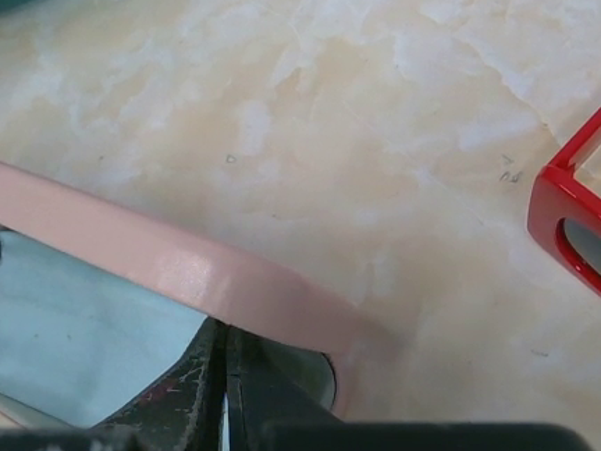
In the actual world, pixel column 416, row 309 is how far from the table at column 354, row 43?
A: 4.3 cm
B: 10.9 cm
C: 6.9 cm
B
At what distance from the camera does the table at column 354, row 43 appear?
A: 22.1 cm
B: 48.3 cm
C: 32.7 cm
A
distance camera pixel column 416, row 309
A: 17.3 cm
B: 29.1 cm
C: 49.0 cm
A
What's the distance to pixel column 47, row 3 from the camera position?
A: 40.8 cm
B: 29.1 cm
B
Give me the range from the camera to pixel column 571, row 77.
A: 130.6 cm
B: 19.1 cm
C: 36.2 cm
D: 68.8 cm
B
